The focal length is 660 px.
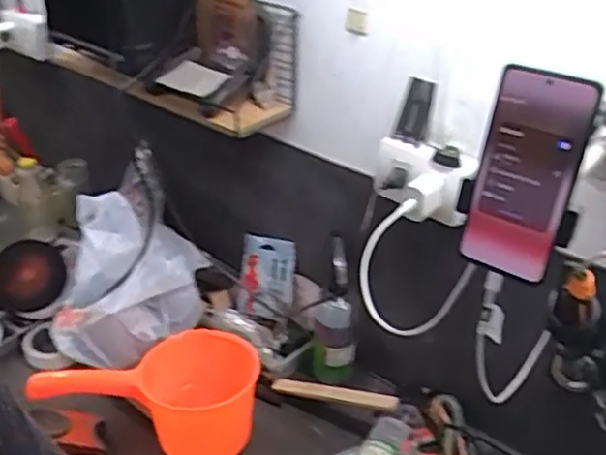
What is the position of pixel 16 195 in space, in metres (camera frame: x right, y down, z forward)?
(-0.626, -0.071, 1.453)

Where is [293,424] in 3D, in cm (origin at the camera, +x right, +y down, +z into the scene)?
(-1.3, 28.9, 96.1)

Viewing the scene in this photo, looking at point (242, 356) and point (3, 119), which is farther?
point (3, 119)

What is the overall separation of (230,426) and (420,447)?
0.875 feet

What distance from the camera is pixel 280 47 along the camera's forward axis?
0.949 meters

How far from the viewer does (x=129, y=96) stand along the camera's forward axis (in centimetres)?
103.3

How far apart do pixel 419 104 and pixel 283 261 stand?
0.367 metres

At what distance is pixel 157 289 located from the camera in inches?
41.74

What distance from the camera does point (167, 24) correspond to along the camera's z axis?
1032 millimetres

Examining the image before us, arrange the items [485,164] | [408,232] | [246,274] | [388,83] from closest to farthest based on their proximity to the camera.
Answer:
[485,164] → [408,232] → [388,83] → [246,274]

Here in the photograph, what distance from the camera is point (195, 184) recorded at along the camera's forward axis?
1.141 meters

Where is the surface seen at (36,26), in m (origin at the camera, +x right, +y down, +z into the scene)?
(-0.518, -0.390, 1.297)

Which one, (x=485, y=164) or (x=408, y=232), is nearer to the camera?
(x=485, y=164)

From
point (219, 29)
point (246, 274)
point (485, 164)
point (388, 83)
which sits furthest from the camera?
point (246, 274)

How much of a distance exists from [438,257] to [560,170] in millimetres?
333

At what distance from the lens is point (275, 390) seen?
39.48 inches

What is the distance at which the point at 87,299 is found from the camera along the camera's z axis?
1.053m

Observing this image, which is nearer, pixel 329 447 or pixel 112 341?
pixel 329 447

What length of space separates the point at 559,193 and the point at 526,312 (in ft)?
0.641

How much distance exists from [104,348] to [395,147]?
0.549m

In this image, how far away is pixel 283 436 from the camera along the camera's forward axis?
3.077 ft

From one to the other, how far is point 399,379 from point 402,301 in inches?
8.15

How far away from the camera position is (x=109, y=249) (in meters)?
1.064
